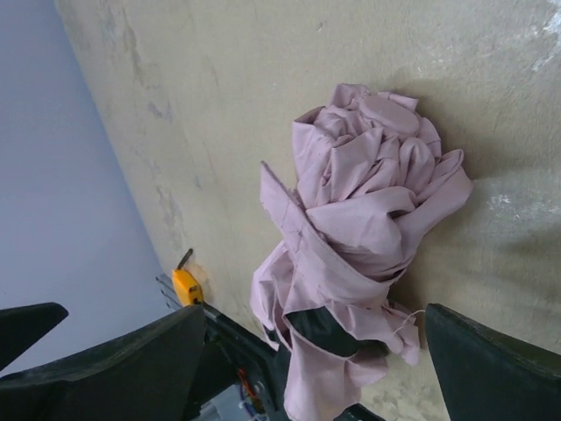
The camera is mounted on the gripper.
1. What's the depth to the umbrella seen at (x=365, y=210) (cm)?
12.1
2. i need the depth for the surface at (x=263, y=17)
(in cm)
20.9
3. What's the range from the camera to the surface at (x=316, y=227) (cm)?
13.9
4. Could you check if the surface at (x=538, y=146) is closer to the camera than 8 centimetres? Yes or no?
No
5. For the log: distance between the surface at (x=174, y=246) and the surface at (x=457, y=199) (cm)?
50.2
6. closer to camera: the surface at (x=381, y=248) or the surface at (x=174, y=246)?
surface at (x=381, y=248)
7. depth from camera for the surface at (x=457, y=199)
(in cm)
12.3
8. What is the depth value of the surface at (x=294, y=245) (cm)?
15.7
